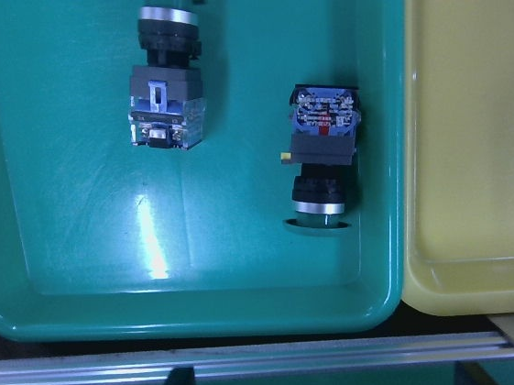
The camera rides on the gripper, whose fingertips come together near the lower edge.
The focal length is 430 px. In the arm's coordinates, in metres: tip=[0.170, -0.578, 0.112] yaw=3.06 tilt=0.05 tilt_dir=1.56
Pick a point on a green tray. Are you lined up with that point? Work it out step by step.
Green tray: pixel (125, 240)
Spot straight below the gripper: (309, 287)
Gap right in the image ≈ -0.113 m
Gap up in the image ≈ 0.031 m
Image right, in the arm's axes = (cos(yaw), sin(yaw)) = (cos(3.06), sin(3.06)) = (-0.997, 0.082)
Image up, in the arm's axes = (-sin(yaw), cos(yaw)) = (-0.082, -0.997)
Move = gap right × image right + gap up × image up = -0.113 × (-0.997, 0.082) + 0.031 × (-0.082, -0.997) = (0.110, -0.040) m
New position = tip + move = (0.170, -0.578) + (0.110, -0.040) = (0.280, -0.618) m
Distance to move = √(0.110² + (-0.040)²) = 0.117 m
Lined up (within 0.02 m)? 0.117 ≥ 0.02, so no
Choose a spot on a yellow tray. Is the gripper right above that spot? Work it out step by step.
Yellow tray: pixel (493, 240)
Spot straight below the gripper: (309, 287)
Gap right in the image ≈ 0.115 m
Gap up in the image ≈ 0.025 m
Image right, in the arm's axes = (cos(yaw), sin(yaw)) = (cos(3.06), sin(3.06)) = (-0.997, 0.082)
Image up, in the arm's axes = (-sin(yaw), cos(yaw)) = (-0.082, -0.997)
Move = gap right × image right + gap up × image up = 0.115 × (-0.997, 0.082) + 0.025 × (-0.082, -0.997) = (-0.117, -0.015) m
New position = tip + move = (0.170, -0.578) + (-0.117, -0.015) = (0.053, -0.593) m
Distance to move = √((-0.117)² + (-0.015)²) = 0.118 m
Lined up (within 0.02 m)? 0.118 ≥ 0.02, so no
